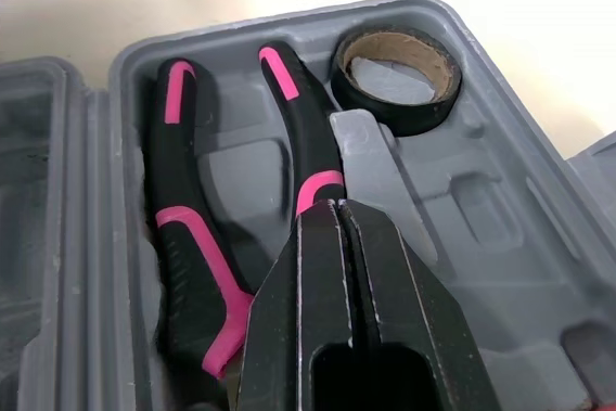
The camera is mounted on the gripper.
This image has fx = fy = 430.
Operator: Looking at the picture, what's the actual width of the black tape roll in m? Answer in JSON.
Robot: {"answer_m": 0.040}
